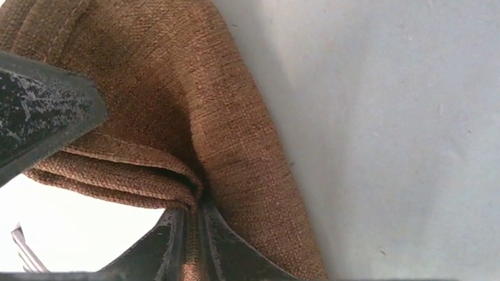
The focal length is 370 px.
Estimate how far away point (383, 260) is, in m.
0.105
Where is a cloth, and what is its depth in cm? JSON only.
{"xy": [116, 18], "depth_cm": 11.6}
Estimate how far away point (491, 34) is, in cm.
7.1
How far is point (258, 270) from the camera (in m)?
0.080
